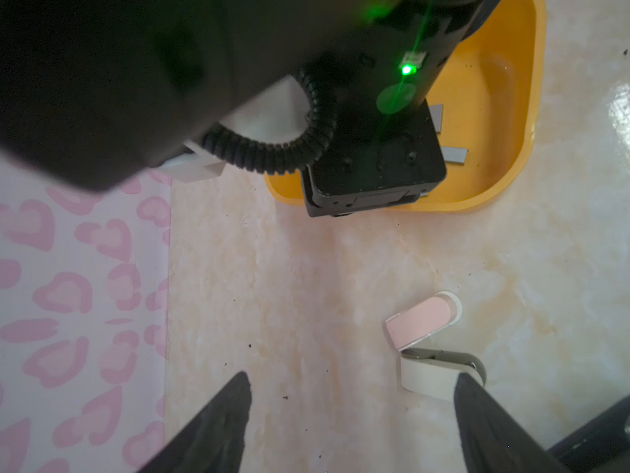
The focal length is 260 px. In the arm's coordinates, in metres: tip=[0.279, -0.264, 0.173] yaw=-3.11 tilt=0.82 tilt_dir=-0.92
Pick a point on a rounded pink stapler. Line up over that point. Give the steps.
Rounded pink stapler: at (421, 319)
Spot straight below the gripper: (436, 333)
Gap right in the image ≈ -0.012 m
Gap up in the image ≈ 0.008 m
Image right, in the arm's axes = (cos(yaw), sin(yaw)) = (cos(-3.11), sin(-3.11)) = (-1.000, -0.032)
Image up, in the arm's axes = (-sin(yaw), cos(yaw)) = (0.032, -1.000)
Move = gap right * image right + gap up * image up = -0.012 * (-1.000, -0.032) + 0.008 * (0.032, -1.000) = (0.012, -0.008) m
Target = tip + move = (0.279, -0.264) + (0.012, -0.008) = (0.291, -0.272) m
Distance to move = sqrt(0.012^2 + (-0.008)^2) = 0.014 m
Lined up to begin with (within 0.02 m)? 0.014 < 0.02, so yes
